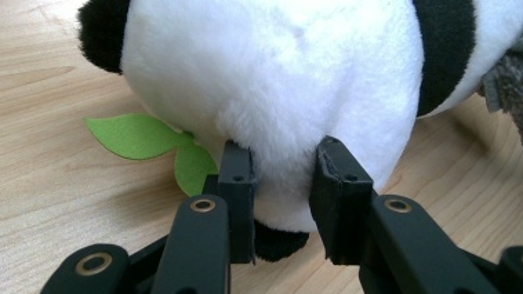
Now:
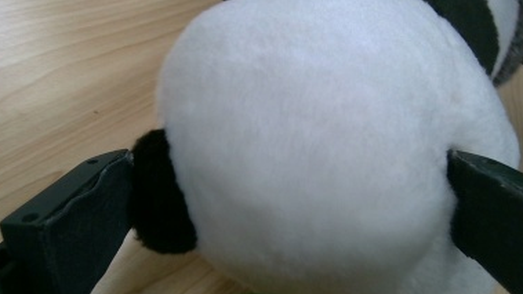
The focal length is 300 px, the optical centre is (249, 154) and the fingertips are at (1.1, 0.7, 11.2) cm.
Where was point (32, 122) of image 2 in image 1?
[63, 26]
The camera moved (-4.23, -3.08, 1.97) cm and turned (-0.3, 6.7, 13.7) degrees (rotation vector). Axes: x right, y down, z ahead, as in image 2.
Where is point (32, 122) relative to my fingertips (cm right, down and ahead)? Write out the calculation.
In image 1: (63, 26)
Lens distortion: small
With the camera's turn undone = (63, 26) rotated by (0.3, -6.7, -13.7) degrees = (-19, 69)
Disparity in y = 69 − 122 = -53 px
Pixels from centre = 69 − 154 = -85 px
Depth = (focal length × move down − pixels from centre × move ahead) / disparity = (300 × (-3.08) − (-85) × 1.97) / (-53) = (-924 − (-167.45)) / (-53) = -756.55 / (-53) = 14.3 cm
Right of the camera ≈ -10.5 cm
Down from the camera ≈ -1.5 cm
From the fingertips = (right, down, depth) − fingertips = (-10.5, -1.5, 14.3) − (1.1, 0.7, 11.2) = (-11.6, -2.2, 3.1) cm
Between the fingers? no
